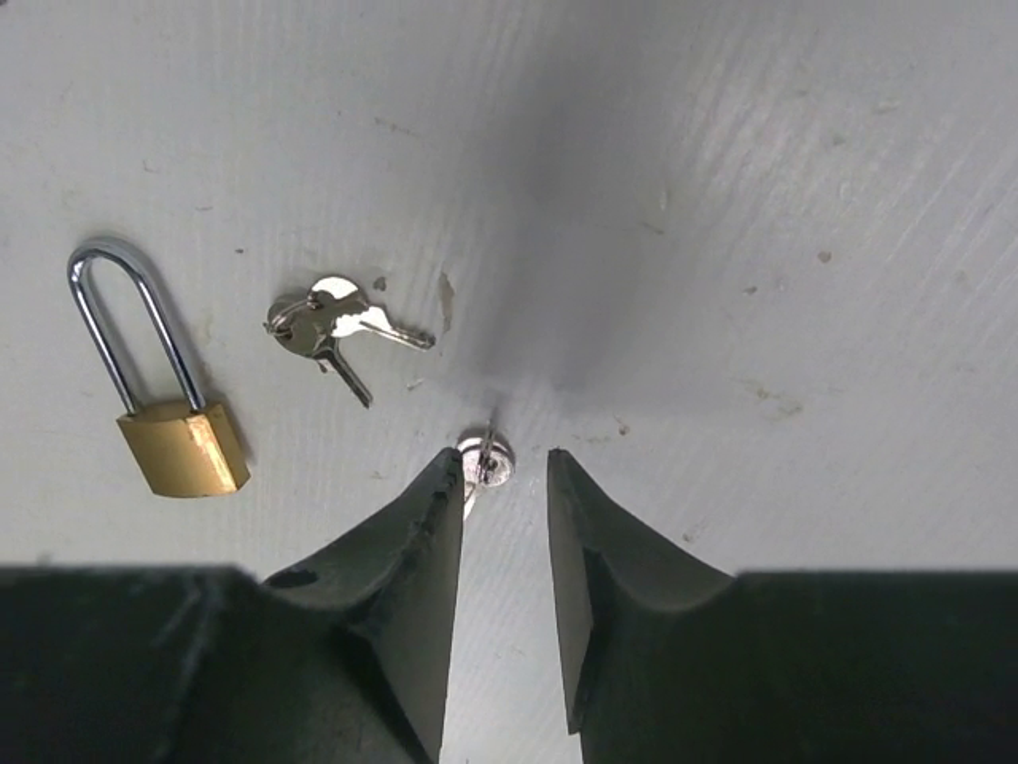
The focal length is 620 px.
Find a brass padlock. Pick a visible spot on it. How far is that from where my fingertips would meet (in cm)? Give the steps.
Where the fingertips would meet: at (505, 459), depth ~ 14.9 cm
Brass padlock: at (185, 446), depth ~ 17.0 cm
Ahead = object depth - fingertip depth = 17.0 - 14.9 = 2.1 cm
Right of the fingertips ~ -8.9 cm
Down from the fingertips ~ -0.1 cm
Total distance = sqrt(ahead**2 + right**2 + down**2) = sqrt(2.1**2 + (-8.9)**2 + (-0.1)**2) = 9.1 cm
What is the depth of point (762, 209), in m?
0.130
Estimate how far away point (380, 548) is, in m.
0.085
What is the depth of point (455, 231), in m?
0.141
